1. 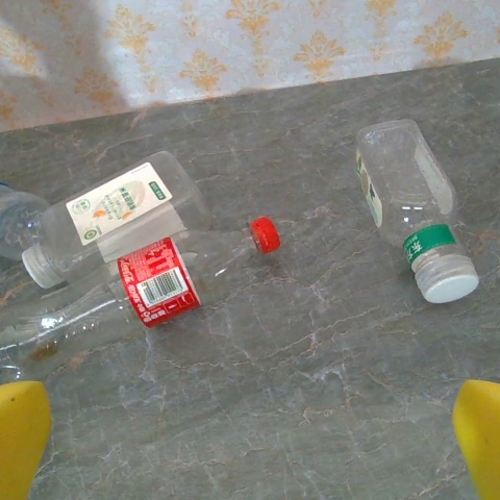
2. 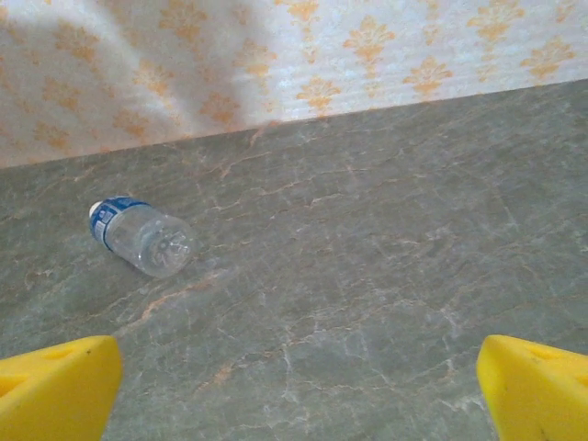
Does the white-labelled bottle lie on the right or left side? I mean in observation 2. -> left
